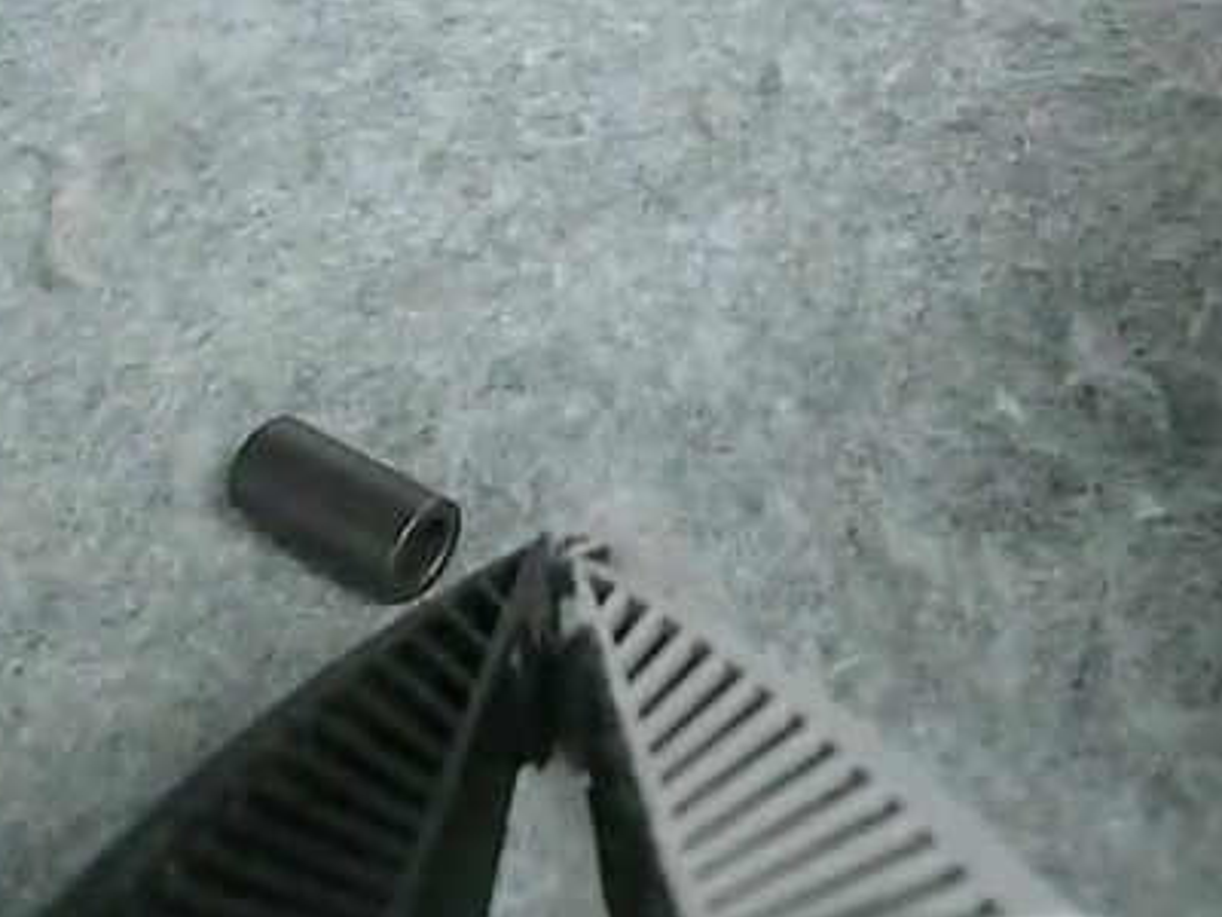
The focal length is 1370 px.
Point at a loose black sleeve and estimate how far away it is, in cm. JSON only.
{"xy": [346, 511], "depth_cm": 20.9}
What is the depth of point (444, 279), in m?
0.26
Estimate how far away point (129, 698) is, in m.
0.21
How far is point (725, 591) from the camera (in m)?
0.21
